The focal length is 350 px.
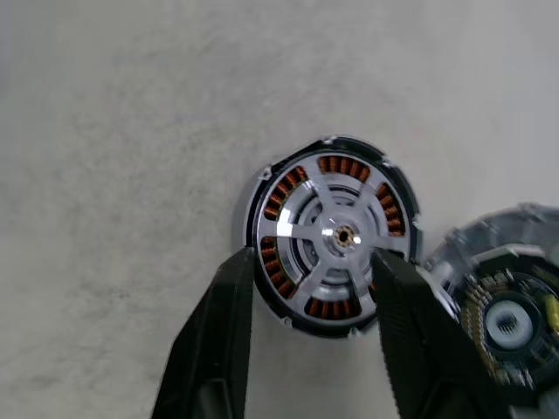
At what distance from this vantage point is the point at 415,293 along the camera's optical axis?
7.5 centimetres

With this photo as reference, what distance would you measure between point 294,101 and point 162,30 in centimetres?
7.0

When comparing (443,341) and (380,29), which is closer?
(443,341)

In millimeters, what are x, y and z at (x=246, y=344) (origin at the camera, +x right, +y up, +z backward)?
(-7, -31, -80)

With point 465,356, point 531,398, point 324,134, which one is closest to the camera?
point 465,356

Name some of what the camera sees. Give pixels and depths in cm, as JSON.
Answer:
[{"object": "motor housing", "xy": [281, 196], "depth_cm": 14.0}, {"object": "silver spoked rotor", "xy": [338, 234], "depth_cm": 13.8}, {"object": "grey lid", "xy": [511, 319], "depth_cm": 12.7}]

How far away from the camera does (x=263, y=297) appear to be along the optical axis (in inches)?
5.40

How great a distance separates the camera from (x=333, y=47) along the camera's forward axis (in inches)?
7.57

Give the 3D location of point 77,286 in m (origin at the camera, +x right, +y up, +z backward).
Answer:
(-0.076, -0.029, -0.129)

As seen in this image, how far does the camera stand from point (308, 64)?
185 millimetres

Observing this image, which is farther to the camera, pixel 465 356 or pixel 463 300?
pixel 463 300

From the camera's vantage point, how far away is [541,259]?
0.123 metres

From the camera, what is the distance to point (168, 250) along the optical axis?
5.63 inches

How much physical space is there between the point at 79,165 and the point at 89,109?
24mm

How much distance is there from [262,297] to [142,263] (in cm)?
5.0

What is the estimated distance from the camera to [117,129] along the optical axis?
0.142m

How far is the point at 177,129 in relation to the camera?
5.97 inches

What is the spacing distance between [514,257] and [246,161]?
0.116 metres
